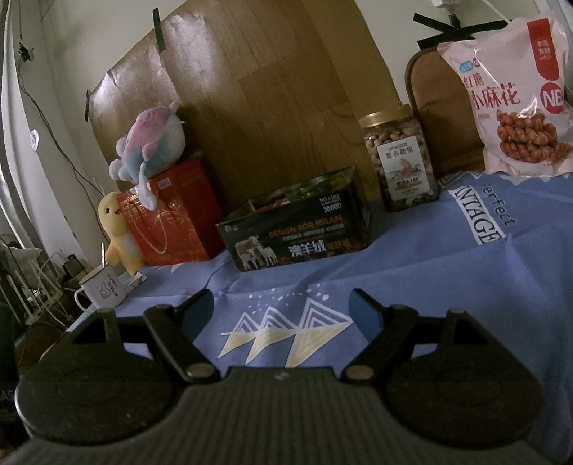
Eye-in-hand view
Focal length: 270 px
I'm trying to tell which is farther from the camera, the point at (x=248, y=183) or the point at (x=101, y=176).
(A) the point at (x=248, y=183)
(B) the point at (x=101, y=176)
(B)
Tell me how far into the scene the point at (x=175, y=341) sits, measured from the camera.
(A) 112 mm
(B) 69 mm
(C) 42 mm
(B)
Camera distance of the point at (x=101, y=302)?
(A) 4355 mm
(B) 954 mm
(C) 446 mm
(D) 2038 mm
(C)
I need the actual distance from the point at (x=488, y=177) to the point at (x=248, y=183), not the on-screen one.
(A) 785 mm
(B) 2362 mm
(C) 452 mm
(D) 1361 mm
(C)
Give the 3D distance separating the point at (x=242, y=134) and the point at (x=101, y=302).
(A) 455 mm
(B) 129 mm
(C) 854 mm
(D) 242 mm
(A)
